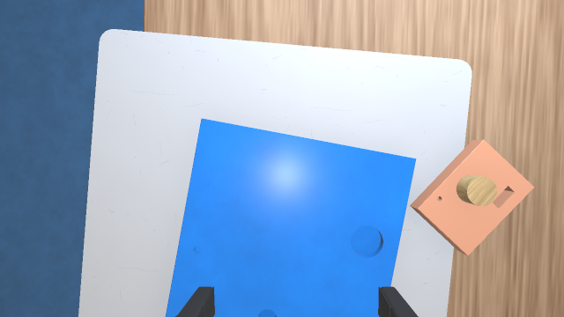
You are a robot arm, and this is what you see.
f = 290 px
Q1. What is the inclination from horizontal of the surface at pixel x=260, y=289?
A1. About 0°.

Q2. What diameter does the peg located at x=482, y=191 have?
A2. About 1.1 in.

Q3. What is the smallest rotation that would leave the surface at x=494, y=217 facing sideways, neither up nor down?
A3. About 90°.

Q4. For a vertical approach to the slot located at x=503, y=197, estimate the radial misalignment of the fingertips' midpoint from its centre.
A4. About 8.1 in.

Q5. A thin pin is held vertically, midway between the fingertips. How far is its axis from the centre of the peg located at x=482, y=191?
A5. About 7.0 in.

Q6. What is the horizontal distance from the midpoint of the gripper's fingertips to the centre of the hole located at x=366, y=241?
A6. About 2.8 in.

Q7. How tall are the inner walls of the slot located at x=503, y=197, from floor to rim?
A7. About 0.5 in.

